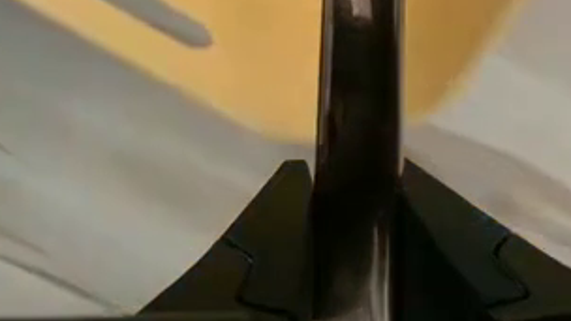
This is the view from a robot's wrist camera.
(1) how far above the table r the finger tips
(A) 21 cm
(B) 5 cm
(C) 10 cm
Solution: C
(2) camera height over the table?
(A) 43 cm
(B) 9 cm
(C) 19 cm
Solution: C
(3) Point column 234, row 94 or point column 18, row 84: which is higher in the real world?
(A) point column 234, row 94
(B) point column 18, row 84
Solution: A
